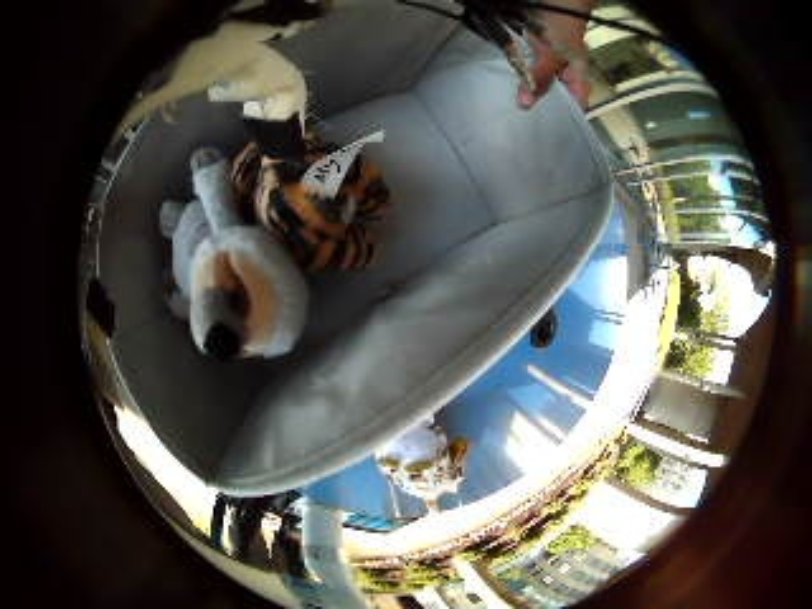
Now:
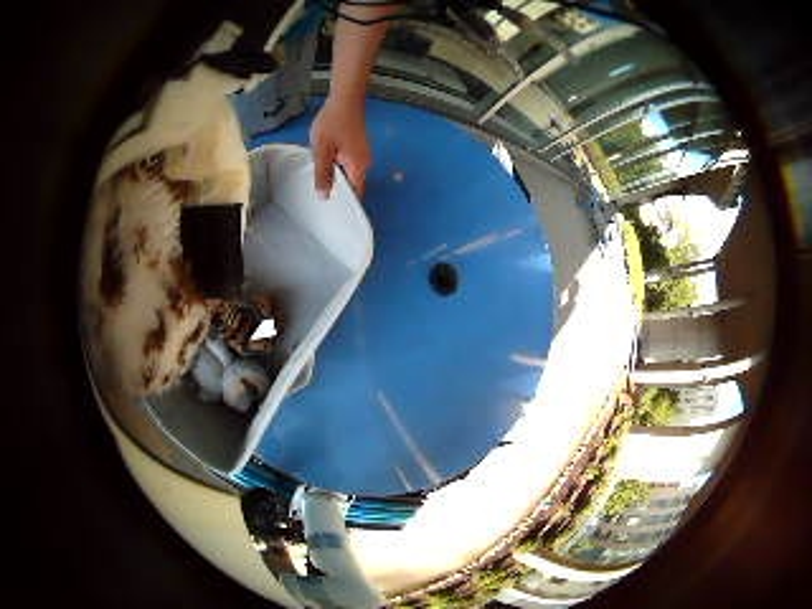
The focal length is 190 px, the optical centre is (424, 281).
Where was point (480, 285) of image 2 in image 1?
[568, 334]
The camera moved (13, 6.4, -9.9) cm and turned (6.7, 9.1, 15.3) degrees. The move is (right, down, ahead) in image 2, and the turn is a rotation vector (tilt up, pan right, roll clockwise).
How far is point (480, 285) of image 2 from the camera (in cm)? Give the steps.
In image 1: (568, 334)
Lens distortion: too large to triangulate
Depth ≈ 46.7 cm
